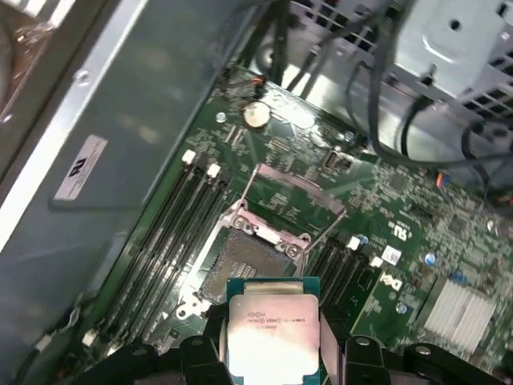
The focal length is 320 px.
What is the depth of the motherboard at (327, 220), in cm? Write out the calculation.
True size ≈ 28.5 cm
Edge pixels: (141, 216), (496, 224)
Apparent size = √((496 - 141)² + (224 - 216)²) = 355 px
Depth = focal length × true size / apparent size = 320 × 28.5 / 355 = 25.7 cm
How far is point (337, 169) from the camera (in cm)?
25.2
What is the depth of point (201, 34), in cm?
18.1
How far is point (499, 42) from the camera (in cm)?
19.0
